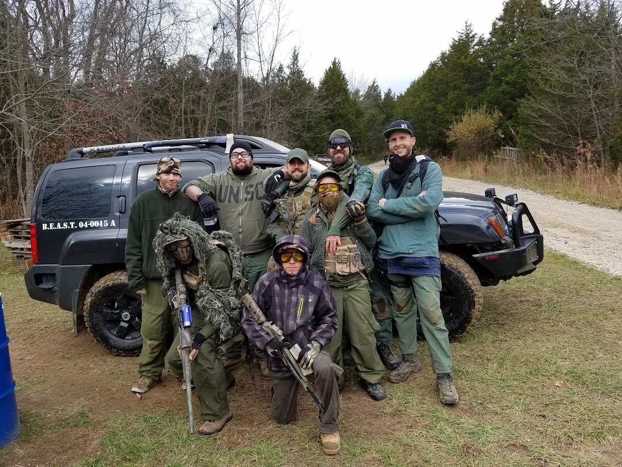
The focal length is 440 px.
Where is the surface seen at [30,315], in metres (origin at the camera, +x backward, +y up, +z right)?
(-6.01, -1.12, -3.81)

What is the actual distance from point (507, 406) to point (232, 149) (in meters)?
2.91

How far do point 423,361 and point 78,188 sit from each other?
3717mm

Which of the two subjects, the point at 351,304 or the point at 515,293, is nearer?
the point at 351,304

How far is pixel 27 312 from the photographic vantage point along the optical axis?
242 inches

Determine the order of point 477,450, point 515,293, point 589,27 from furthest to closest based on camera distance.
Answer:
point 589,27, point 515,293, point 477,450

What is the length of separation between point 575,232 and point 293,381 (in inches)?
305

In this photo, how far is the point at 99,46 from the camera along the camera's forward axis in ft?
32.9

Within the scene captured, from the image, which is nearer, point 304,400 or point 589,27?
point 304,400

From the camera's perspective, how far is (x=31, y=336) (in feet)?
17.0

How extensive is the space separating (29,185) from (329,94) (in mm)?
26103

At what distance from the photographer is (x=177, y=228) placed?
309 centimetres

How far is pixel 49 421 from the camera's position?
3.28m

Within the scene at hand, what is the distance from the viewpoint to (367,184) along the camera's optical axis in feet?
11.9

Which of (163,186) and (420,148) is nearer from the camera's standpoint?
(163,186)

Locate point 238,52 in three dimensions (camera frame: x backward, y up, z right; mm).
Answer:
(-17203, 7050, -2813)

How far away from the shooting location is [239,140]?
418 centimetres

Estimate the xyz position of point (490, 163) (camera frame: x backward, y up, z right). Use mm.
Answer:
(-21672, 3431, 8796)

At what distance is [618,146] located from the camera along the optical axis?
44.8 ft

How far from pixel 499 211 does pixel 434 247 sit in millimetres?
1486

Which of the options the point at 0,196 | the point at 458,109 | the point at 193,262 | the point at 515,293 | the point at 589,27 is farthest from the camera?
the point at 458,109

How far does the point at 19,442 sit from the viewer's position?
3.01 metres

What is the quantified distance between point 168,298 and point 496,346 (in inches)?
116
